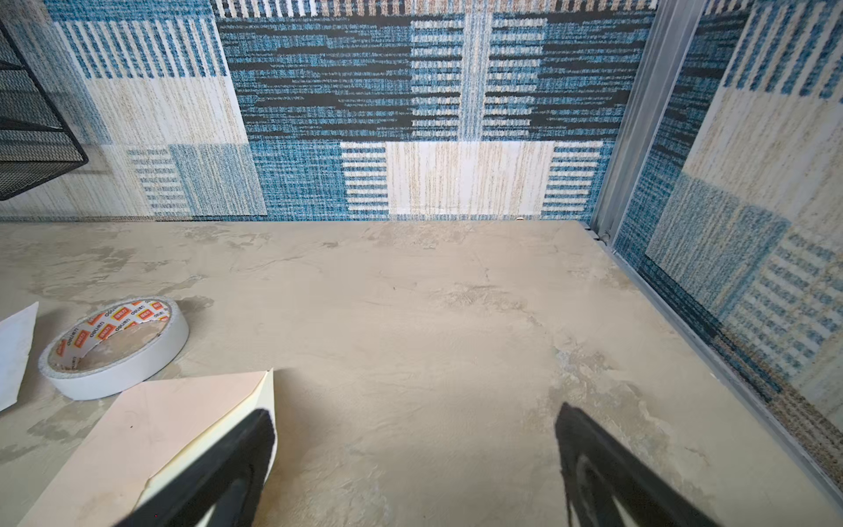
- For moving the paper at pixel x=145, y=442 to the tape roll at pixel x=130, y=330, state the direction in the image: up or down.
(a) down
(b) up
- (b) up
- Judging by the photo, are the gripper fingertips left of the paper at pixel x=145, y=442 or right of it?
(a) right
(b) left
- (a) right
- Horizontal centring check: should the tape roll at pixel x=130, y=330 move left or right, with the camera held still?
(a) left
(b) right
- (b) right
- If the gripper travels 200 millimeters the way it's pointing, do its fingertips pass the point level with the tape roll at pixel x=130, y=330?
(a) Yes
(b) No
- (a) Yes
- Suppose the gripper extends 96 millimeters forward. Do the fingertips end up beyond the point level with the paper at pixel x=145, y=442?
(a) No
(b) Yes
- (b) Yes
